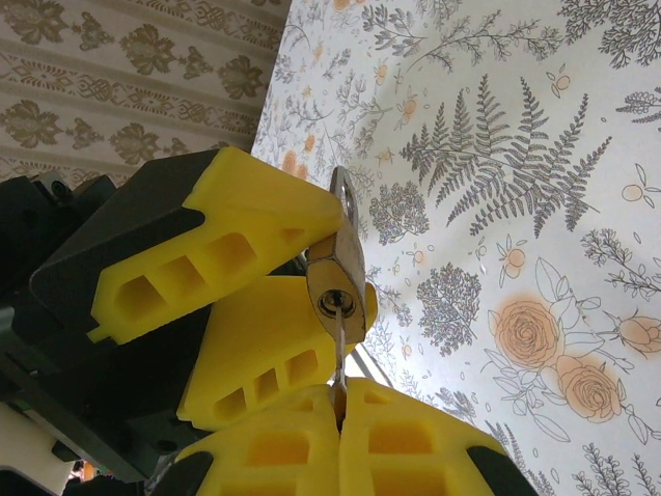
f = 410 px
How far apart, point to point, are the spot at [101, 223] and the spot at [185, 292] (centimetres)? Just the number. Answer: 2.5
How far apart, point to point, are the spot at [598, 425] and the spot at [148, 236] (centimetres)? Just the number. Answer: 22.0
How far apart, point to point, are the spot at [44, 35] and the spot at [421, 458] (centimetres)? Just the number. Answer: 67.1
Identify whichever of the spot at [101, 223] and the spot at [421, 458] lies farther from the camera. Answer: spot at [101, 223]
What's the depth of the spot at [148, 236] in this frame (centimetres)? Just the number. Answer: 8.7
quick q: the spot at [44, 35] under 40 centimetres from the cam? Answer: no
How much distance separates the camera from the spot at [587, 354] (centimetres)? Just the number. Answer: 20.1
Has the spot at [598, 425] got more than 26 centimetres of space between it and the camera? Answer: no
